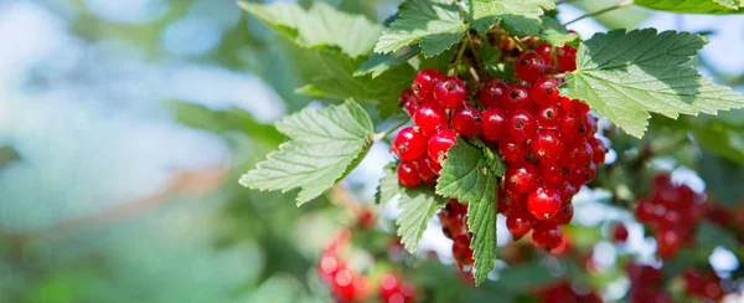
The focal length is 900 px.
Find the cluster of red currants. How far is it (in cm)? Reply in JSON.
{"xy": [671, 214], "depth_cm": 38.6}
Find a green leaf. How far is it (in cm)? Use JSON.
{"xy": [479, 199], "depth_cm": 23.5}
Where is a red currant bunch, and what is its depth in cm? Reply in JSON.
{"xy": [513, 133], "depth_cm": 24.2}
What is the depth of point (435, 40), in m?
0.24
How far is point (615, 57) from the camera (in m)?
0.25
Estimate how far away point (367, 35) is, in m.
0.30
